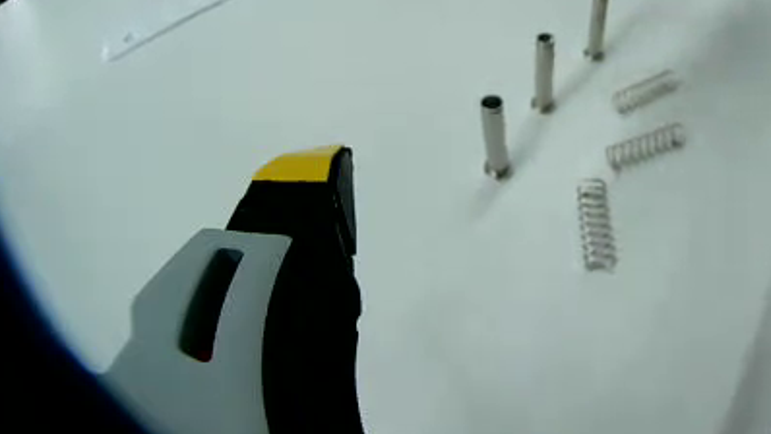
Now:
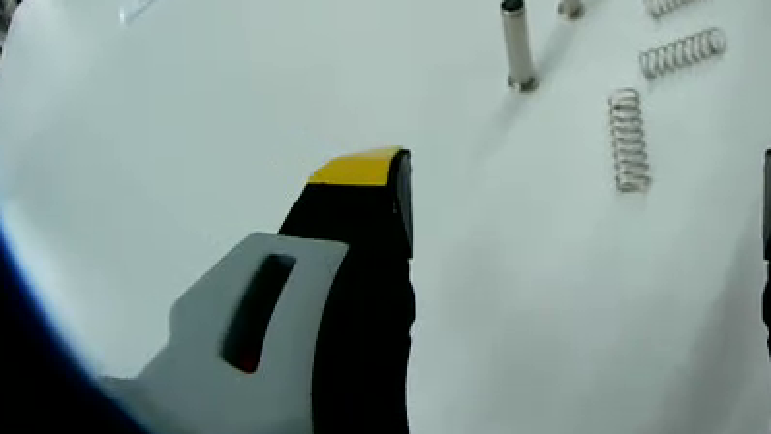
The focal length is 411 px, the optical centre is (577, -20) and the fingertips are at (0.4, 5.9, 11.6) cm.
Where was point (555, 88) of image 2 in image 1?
[527, 176]
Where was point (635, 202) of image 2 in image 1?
[602, 279]
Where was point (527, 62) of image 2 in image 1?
[503, 153]
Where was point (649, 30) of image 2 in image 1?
[617, 124]
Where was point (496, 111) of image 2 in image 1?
[473, 194]
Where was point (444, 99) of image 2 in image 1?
[423, 179]
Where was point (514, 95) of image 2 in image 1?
[490, 182]
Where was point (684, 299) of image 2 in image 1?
[646, 365]
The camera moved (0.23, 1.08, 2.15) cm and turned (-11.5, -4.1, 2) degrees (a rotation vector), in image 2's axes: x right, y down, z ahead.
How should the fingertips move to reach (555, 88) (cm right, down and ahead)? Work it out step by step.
Same point in image 1: (527, 176)
Lens distortion: too large to triangulate
Depth by eye ≈ 21.6 cm
Right of the camera = (x − centre x) × depth ÷ focal length = (555 − 577) × 21.6 ÷ 411 = -1.2 cm
Down from the camera = (y − centre y) × depth ÷ focal length = (88 − (-20)) × 21.6 ÷ 411 = 5.7 cm
From the fingertips = (right, down, depth) − fingertips = (-1.2, 5.7, 21.6) − (0.4, 5.9, 11.6) = (-1.6, -0.2, 10.0) cm
Is that point where the fingertips would close? no
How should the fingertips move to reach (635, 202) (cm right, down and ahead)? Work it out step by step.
Same point in image 1: (602, 279)
Lens distortion: too large to triangulate
Depth by eye ≈ 16.5 cm
Right of the camera ≈ 2.6 cm
Down from the camera ≈ 10.1 cm
From the fingertips = (right, down, depth) − fingertips = (2.6, 10.1, 16.5) − (0.4, 5.9, 11.6) = (2.2, 4.2, 4.9) cm
Is that point where the fingertips would close? no
